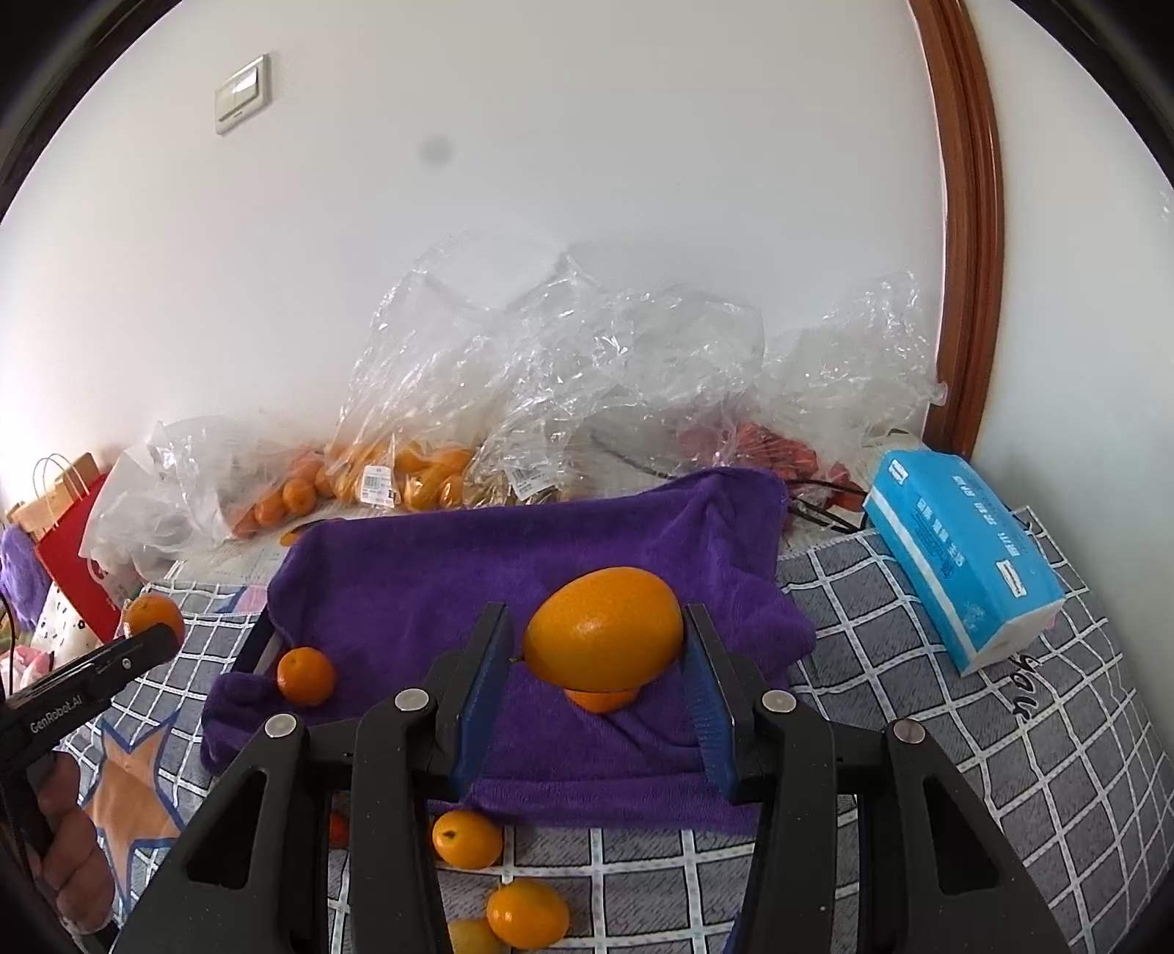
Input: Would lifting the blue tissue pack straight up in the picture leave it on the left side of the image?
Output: no
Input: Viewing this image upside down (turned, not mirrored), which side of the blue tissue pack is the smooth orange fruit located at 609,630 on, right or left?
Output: right
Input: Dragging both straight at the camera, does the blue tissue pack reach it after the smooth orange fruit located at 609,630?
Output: yes
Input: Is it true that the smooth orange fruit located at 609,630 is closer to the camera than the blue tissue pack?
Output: yes
